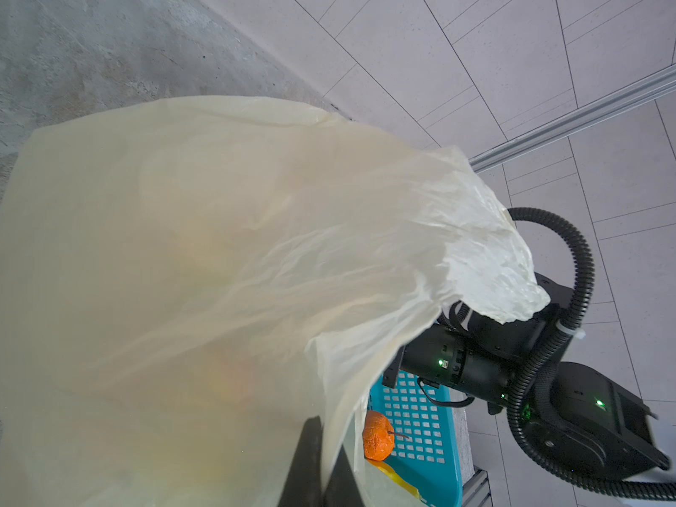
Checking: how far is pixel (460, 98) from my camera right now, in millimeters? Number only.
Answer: 616
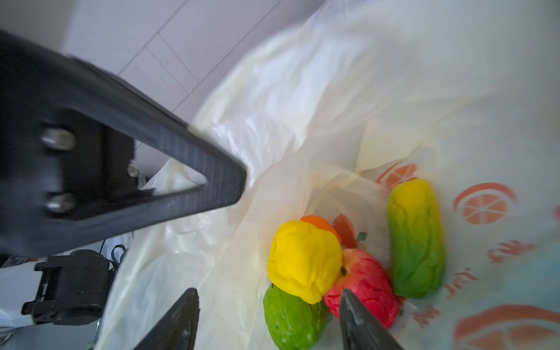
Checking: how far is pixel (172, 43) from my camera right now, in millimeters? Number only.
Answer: 446
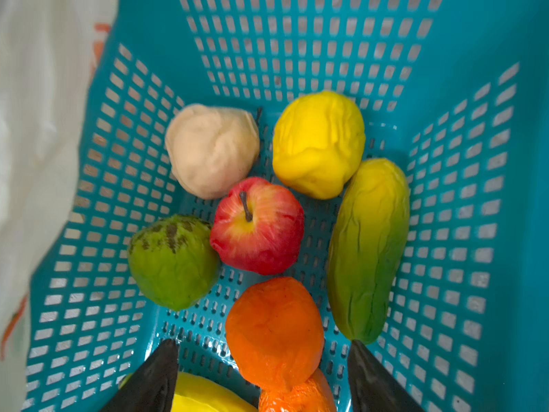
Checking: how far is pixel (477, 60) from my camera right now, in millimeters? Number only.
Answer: 143
